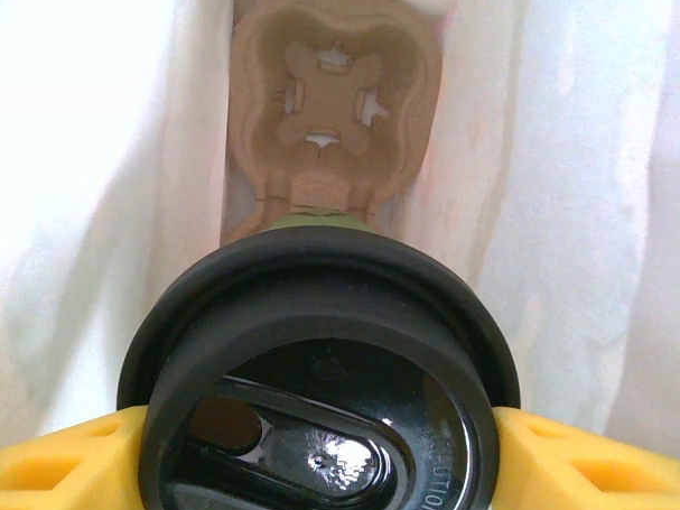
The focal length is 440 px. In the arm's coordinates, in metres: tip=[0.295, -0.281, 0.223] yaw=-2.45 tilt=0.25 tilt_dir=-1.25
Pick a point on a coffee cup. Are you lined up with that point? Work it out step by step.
Coffee cup: pixel (322, 355)
Spot straight below the gripper: (321, 429)
Error right in the image ~ -0.001 m
Error up in the image ~ 0.021 m
Image right, in the arm's axes = (cos(yaw), sin(yaw)) = (cos(-2.45), sin(-2.45)) = (-0.770, -0.638)
Image up, in the arm's axes = (-sin(yaw), cos(yaw)) = (0.638, -0.770)
Move = error right * image right + error up * image up = -0.001 * (-0.770, -0.638) + 0.021 * (0.638, -0.770) = (0.014, -0.016) m
New position = tip + move = (0.295, -0.281) + (0.014, -0.016) = (0.309, -0.297) m
Length of the move = sqrt(0.014**2 + (-0.016)**2) = 0.021 m
Lined up (within 0.02 m)? 0.021 >= 0.02, so no
